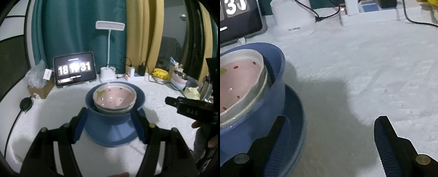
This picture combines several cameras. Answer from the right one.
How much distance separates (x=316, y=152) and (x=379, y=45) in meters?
0.232

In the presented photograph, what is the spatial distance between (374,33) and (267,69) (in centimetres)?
25.3

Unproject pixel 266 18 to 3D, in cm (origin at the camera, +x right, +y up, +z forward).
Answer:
(-17.6, 19.1, 52.2)

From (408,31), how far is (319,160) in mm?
305

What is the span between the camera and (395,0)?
39.8 centimetres

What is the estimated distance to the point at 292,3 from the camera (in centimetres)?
42.1

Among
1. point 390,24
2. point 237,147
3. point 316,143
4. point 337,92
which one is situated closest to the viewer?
point 237,147

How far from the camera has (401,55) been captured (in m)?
0.342

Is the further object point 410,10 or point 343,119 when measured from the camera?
point 410,10

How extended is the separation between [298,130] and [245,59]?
120 mm

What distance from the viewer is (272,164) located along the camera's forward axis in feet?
0.285

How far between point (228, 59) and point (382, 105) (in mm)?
228

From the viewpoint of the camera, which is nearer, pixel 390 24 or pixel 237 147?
pixel 237 147

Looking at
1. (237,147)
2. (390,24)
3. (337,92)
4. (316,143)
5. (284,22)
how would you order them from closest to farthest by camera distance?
(237,147) → (316,143) → (337,92) → (390,24) → (284,22)

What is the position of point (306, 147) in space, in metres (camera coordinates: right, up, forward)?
(-0.029, -0.078, 0.257)

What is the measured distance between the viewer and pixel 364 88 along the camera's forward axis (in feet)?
1.013

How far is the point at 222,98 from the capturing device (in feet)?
0.850

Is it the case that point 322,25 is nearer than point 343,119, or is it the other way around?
point 343,119

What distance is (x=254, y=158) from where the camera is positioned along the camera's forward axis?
0.084 m

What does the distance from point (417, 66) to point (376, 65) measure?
0.231 ft

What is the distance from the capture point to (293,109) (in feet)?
0.802

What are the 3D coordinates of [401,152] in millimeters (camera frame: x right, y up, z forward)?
(33, -30, 86)

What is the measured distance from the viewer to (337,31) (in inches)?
16.87
